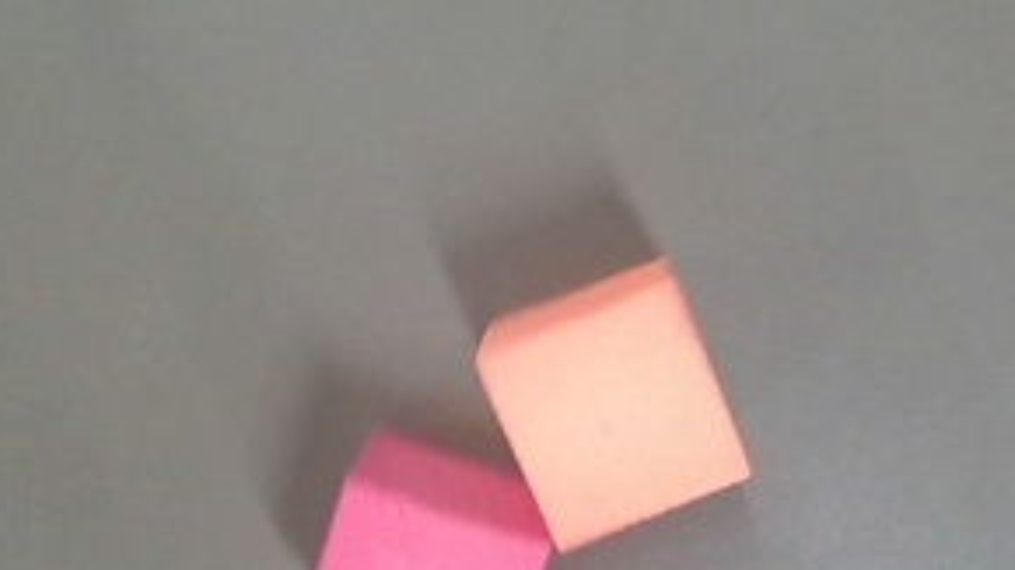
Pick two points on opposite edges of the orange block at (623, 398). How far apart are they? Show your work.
Actual size: about 6.0 cm
Opposite edges: (511, 443), (709, 365)
Size in pixels = sqrt((709 - 511)^2 + (443 - 365)^2) = 213 px
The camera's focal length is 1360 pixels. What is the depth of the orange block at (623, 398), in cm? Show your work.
Distance = focal length * actual size / size in pixels = 1360 * 6.0 / 213 = 38.3 cm
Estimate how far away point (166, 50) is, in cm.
41.8
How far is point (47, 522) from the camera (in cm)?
45.0
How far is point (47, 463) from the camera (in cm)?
44.6
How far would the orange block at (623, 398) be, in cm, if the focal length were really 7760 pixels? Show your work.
Distance = focal length * actual size / size in pixels = 7760 * 6.0 / 213 = 218.6 cm
